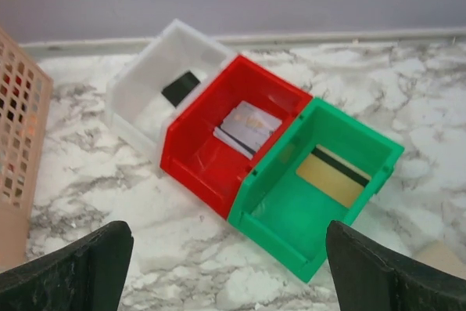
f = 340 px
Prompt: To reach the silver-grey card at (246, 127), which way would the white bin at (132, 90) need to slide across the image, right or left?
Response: right

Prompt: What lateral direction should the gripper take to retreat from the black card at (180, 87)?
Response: right

